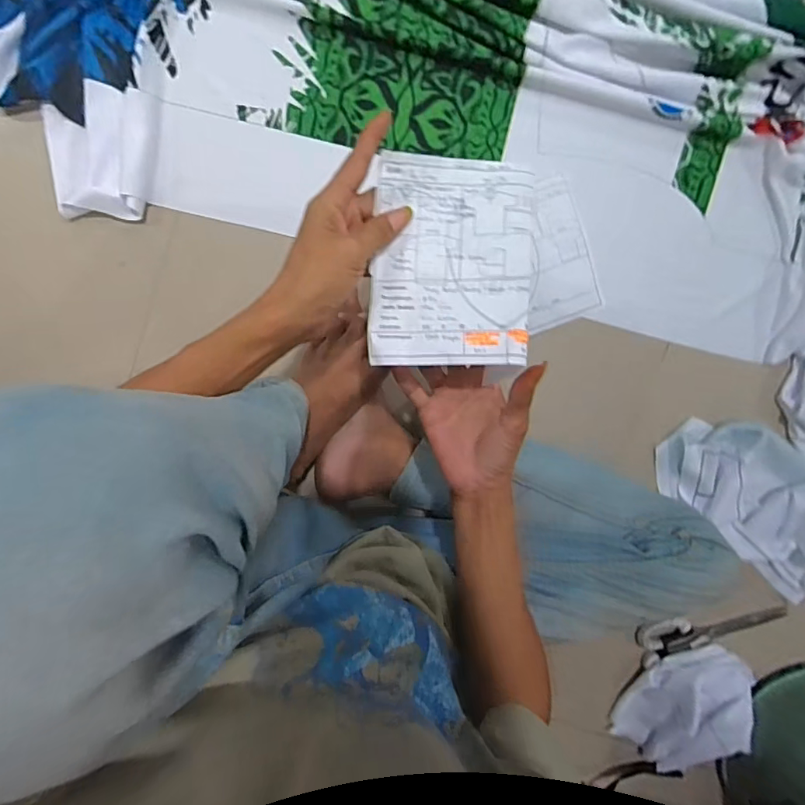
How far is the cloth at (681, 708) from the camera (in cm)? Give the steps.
Edges: (610, 716), (753, 716)
Real size ≈ 19.3 cm
Apparent size = 753 − 610 = 143 px
Focal length ≈ 490 px
Depth = focal length × real size / apparent size = 490 × 19.3 / 143 = 66.1 cm
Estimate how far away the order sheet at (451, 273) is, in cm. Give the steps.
Edges: (453, 158), (453, 366)
Real size ≈ 15.4 cm
Apparent size = 366 − 158 = 208 px
Depth = focal length × real size / apparent size = 490 × 15.4 / 208 = 36.3 cm
